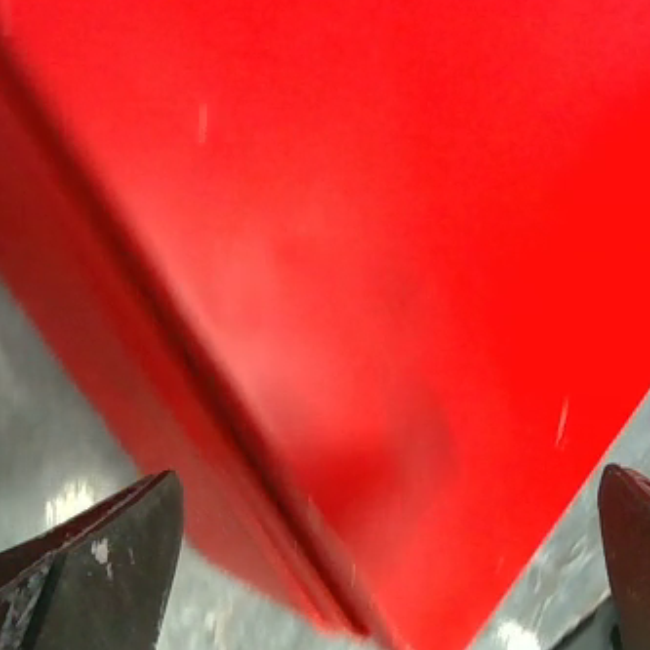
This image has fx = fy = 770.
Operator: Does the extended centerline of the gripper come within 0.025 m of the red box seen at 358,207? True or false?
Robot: False.
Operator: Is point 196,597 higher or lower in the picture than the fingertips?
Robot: Lower.
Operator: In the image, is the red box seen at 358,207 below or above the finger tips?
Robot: Above.
